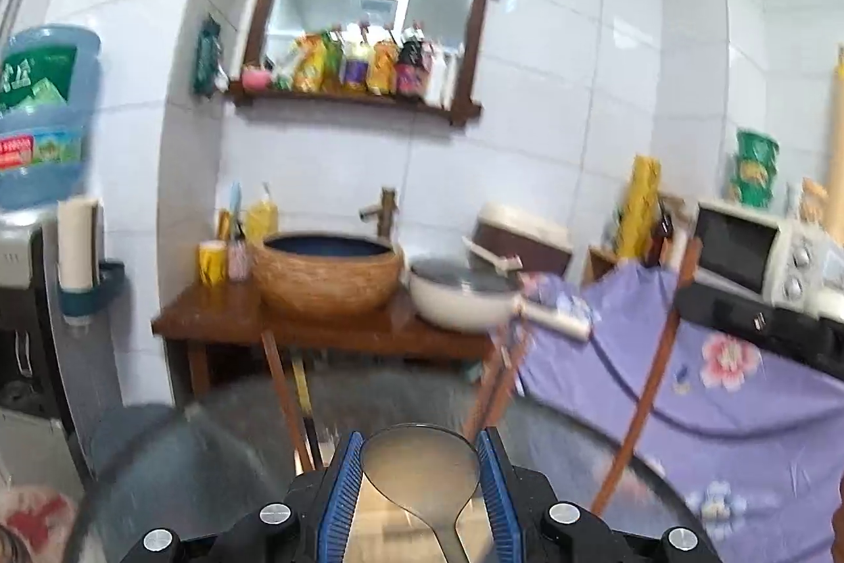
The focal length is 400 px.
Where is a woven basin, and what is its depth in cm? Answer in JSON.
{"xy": [318, 275], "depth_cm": 83.0}
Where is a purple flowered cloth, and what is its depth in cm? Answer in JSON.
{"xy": [749, 433], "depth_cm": 60.2}
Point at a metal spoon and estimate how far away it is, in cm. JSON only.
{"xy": [424, 468], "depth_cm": 11.4}
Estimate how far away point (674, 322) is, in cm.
15.0
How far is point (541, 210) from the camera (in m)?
1.300
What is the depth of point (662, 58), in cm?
108.5
